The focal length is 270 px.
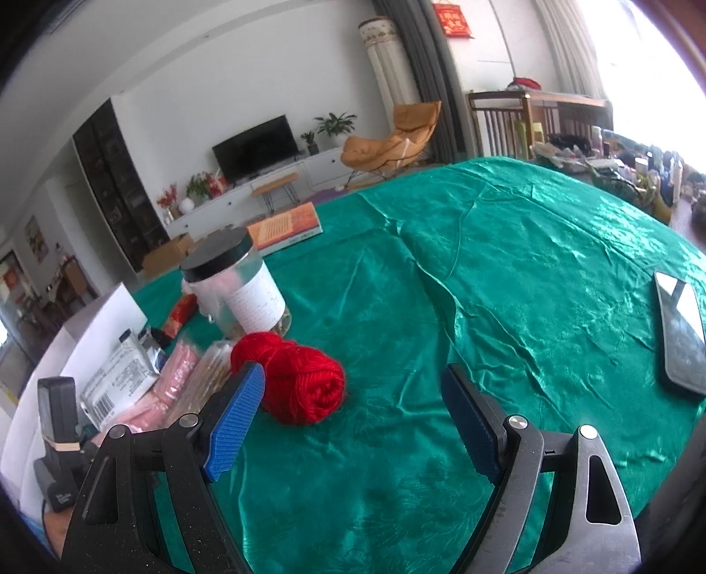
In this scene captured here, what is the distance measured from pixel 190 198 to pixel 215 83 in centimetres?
136.9

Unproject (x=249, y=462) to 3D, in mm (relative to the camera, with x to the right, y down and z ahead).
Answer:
(-81, 139, 182)

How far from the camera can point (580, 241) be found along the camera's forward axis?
0.261 meters

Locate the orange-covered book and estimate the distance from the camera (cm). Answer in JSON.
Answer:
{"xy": [287, 228], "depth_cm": 50.8}

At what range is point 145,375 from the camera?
0.748ft

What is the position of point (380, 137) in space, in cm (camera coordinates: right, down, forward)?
(33.8, -169.2, 263.6)

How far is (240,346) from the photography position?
0.732 ft

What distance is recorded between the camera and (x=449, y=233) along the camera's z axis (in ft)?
1.192

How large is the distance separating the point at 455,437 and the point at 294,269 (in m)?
0.331

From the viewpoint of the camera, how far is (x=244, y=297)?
0.835ft

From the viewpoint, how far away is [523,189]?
1.377 ft

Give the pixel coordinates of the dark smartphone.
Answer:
(679, 335)

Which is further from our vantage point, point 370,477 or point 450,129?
point 450,129

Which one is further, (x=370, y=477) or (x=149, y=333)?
(x=149, y=333)

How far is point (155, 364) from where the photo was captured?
0.268 metres

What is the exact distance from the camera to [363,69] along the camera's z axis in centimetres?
220.7

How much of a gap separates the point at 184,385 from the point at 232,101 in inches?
120.90

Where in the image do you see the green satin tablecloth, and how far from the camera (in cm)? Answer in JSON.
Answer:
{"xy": [507, 274], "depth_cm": 26.5}

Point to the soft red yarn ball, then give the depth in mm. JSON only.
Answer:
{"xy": [295, 380], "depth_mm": 175}

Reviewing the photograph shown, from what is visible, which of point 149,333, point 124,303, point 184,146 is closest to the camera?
point 149,333

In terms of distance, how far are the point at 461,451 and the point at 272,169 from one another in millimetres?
3035
